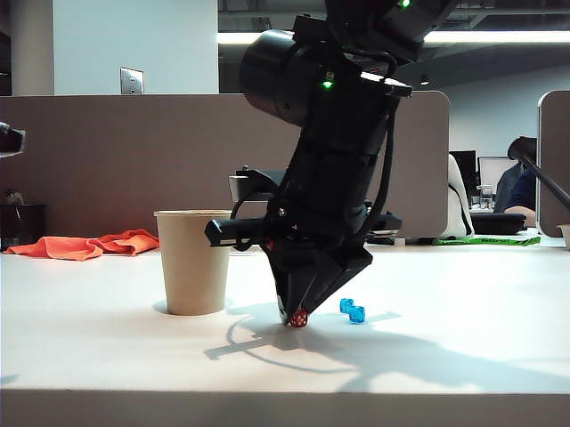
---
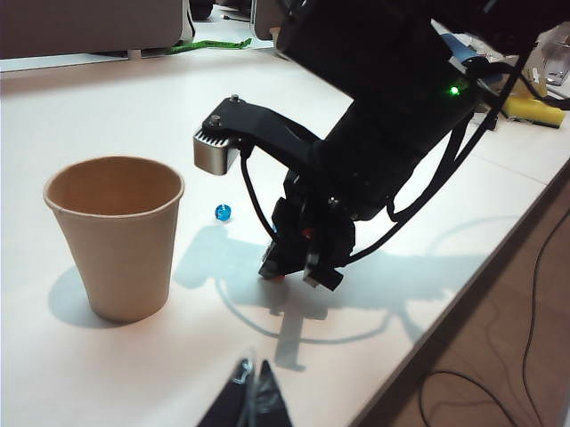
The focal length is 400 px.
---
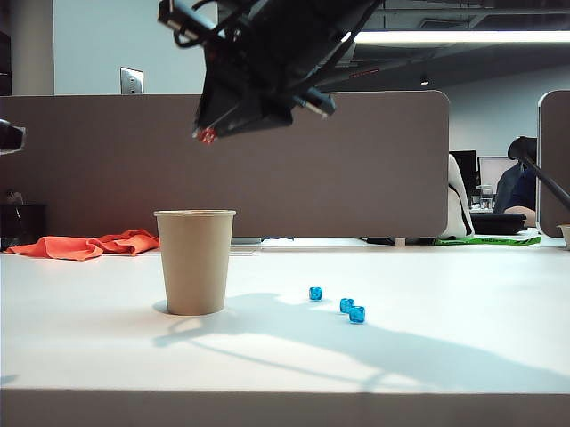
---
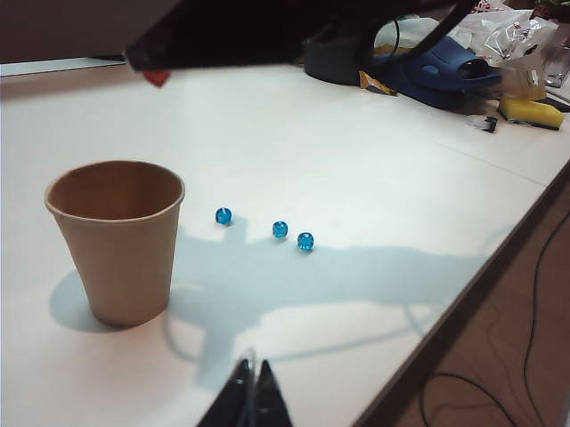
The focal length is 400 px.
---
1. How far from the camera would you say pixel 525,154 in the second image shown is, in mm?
~655 millimetres.
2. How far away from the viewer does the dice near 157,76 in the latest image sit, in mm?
~207 millimetres.
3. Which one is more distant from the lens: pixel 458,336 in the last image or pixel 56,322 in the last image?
Pixel 458,336 in the last image.
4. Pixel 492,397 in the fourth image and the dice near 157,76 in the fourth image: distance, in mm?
~1181 millimetres.
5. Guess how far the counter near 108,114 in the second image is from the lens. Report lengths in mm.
~553 millimetres.
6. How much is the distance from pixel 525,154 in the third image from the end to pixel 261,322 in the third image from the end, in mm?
~565 millimetres.
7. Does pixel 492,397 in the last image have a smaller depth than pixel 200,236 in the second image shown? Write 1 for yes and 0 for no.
0
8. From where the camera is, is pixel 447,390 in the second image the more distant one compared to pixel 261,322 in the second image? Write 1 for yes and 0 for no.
1
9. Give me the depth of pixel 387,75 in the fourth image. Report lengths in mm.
~873 millimetres.
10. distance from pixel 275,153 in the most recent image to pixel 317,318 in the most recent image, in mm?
~284 millimetres.
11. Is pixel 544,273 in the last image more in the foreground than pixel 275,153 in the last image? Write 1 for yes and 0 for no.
0
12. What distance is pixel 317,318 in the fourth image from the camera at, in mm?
~307 millimetres.
